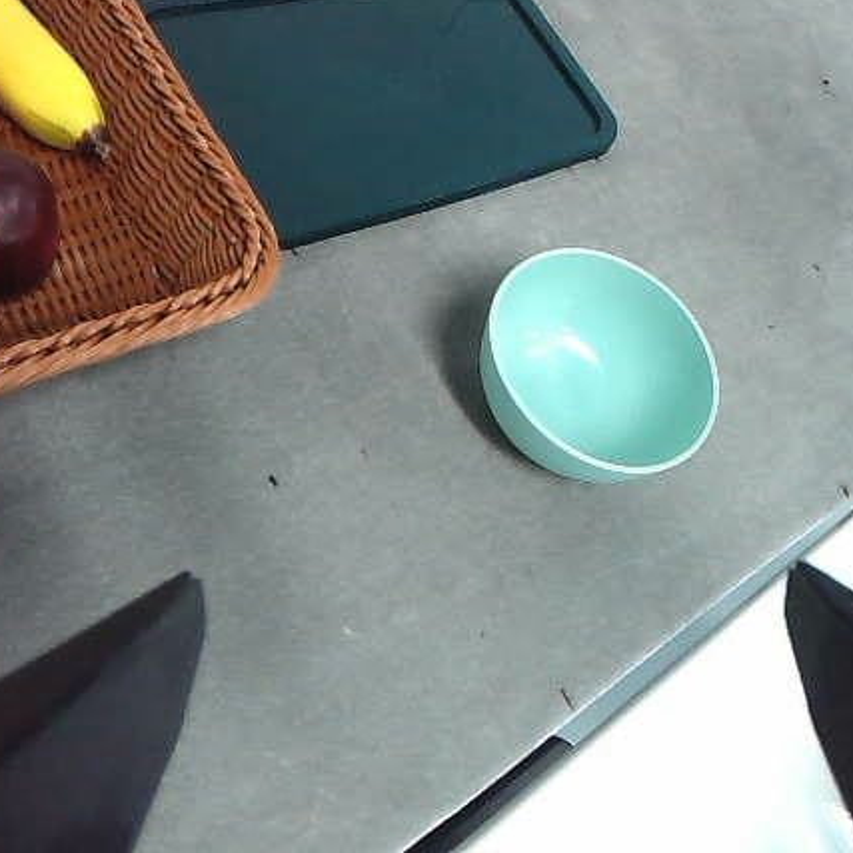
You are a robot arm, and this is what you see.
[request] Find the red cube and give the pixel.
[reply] I can't see the red cube here.
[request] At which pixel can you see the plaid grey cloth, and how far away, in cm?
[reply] The camera can't see the plaid grey cloth from here.
